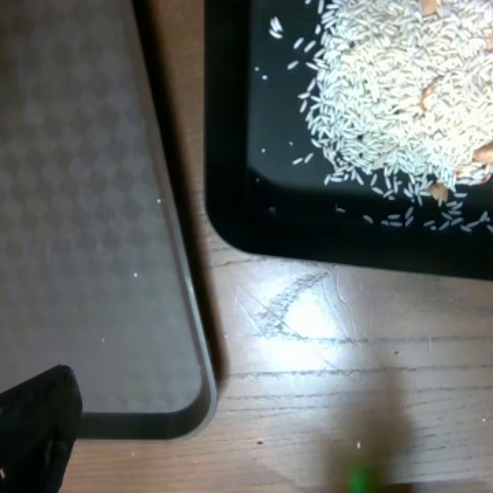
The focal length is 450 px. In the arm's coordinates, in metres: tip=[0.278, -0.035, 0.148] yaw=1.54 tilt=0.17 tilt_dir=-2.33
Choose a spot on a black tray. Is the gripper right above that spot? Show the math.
Black tray: at (271, 204)
Where the gripper would land: (332, 219)
Gap right in the image ~ -0.034 m
Gap up in the image ~ 0.007 m
Image right, in the arm's axes = (cos(yaw), sin(yaw)) = (cos(1.54), sin(1.54)) = (0.031, 1.000)
Image up, in the arm's axes = (-sin(yaw), cos(yaw)) = (-1.000, 0.031)
Move = gap right * image right + gap up * image up = -0.034 * (0.031, 1.000) + 0.007 * (-1.000, 0.031) = (-0.008, -0.034) m
Target = tip + move = (0.278, -0.035) + (-0.008, -0.034) = (0.270, -0.069) m
Distance to move = sqrt((-0.008)**2 + (-0.034)**2) = 0.035 m
Lined up (within 0.02 m)? 0.035 >= 0.02, so no
